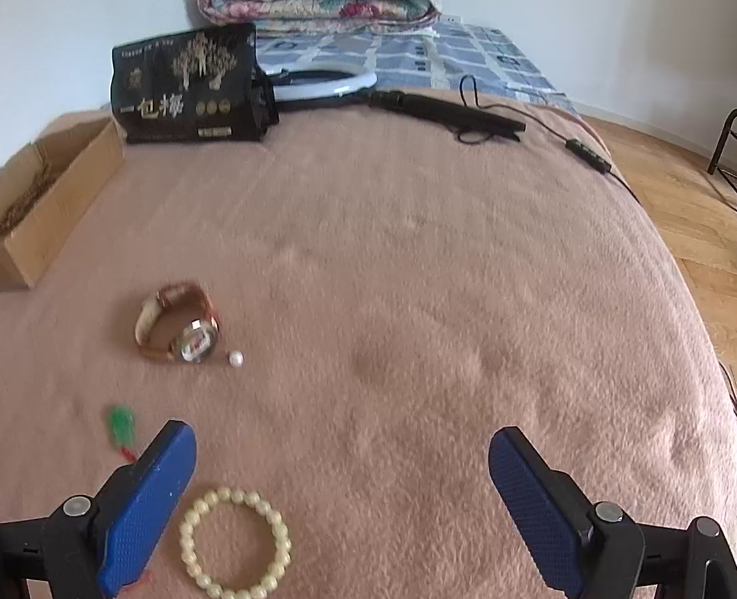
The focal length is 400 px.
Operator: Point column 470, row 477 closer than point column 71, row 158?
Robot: yes
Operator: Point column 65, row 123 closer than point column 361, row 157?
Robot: no
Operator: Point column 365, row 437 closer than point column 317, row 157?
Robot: yes
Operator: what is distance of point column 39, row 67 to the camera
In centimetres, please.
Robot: 48.3 cm
